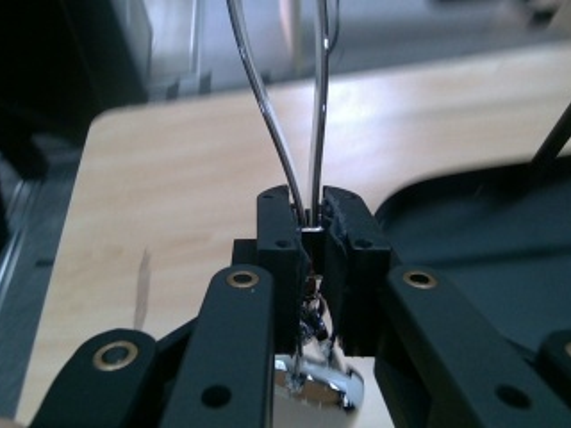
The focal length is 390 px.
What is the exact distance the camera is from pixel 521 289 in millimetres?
267

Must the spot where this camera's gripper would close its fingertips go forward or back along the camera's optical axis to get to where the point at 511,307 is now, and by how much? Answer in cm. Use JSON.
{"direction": "forward", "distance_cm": 14.7}

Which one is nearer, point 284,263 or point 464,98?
point 284,263

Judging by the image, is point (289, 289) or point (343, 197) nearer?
point (289, 289)

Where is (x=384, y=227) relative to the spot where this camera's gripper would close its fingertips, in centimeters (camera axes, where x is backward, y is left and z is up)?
(-18.5, -7.0, -0.4)

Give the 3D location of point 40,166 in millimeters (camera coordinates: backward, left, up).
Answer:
(-1285, 848, 163)

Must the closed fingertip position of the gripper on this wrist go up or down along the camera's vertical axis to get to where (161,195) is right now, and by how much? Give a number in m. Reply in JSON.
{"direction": "up", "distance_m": 0.023}

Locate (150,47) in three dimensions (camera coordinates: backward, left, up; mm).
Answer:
(-1738, 620, 767)

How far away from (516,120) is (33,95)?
4.217 ft

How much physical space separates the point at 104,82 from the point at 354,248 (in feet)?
4.380

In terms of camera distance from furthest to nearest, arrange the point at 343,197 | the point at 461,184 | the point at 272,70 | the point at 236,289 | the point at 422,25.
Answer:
the point at 422,25 → the point at 272,70 → the point at 461,184 → the point at 343,197 → the point at 236,289

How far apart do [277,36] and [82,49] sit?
0.993m

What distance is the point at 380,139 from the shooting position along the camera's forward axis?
0.370 m

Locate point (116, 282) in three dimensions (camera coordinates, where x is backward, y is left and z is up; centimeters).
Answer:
(-28.4, 12.7, -5.2)

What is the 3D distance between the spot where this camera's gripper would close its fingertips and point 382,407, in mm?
162

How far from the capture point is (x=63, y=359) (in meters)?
0.250

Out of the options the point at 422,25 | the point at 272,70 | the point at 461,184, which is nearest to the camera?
the point at 461,184

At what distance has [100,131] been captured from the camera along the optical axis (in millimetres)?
400

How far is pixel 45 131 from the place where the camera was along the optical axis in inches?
47.71

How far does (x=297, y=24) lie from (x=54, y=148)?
1060 millimetres

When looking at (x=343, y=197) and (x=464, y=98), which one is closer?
(x=343, y=197)

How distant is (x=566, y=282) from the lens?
0.883 feet

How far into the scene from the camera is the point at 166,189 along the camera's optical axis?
13.50 inches

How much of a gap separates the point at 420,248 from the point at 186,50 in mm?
1753

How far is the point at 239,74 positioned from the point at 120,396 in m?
1.696

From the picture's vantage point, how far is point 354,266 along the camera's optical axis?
8.1 cm

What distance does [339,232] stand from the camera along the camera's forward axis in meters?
0.090
